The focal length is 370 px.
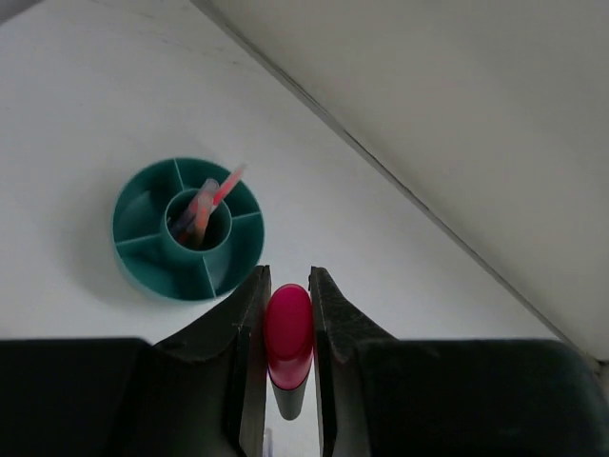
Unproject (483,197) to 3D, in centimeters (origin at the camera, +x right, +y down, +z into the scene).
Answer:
(28.1, -5.8, 58.9)

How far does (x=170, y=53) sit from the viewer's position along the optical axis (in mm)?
505

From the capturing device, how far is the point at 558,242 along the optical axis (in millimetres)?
581

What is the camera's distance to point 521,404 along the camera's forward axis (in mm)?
31

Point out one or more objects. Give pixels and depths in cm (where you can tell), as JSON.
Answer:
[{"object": "clear-barrelled pen", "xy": [184, 216]}, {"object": "pink-capped marker", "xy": [288, 328], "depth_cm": 11.5}]

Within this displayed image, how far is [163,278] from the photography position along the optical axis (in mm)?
394

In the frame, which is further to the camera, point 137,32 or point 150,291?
point 137,32

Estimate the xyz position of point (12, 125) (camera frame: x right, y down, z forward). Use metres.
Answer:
(-0.320, -0.118, 0.400)

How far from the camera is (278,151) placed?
546 mm

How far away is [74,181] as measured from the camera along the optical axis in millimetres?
414

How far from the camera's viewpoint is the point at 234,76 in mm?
543

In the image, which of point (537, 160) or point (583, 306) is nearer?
point (537, 160)

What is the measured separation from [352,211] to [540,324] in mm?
460

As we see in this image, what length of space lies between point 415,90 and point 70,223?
45.8 cm

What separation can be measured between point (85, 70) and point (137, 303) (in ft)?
0.950

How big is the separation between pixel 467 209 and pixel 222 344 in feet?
2.068

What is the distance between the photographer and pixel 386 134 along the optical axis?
596mm

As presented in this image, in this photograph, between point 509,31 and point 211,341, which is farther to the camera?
point 509,31
